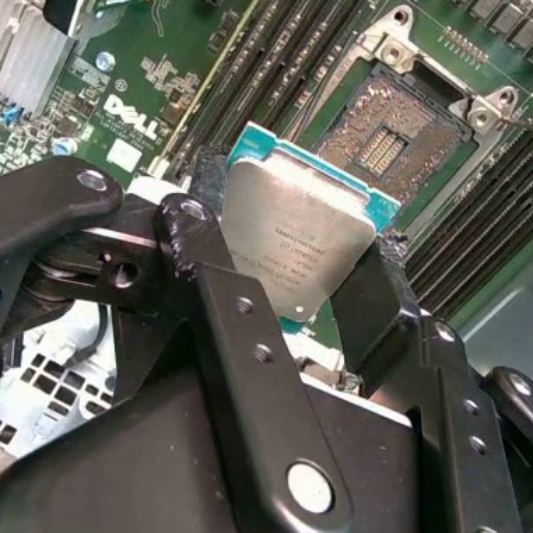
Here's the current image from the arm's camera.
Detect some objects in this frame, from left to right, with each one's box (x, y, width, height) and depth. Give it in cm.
- cylindrical capacitor: [52, 137, 26, 18], 25.2 cm
- metal CPU socket: [222, 125, 178, 197], 14.4 cm
- metal CPU socket: [316, 67, 155, 141], 23.9 cm

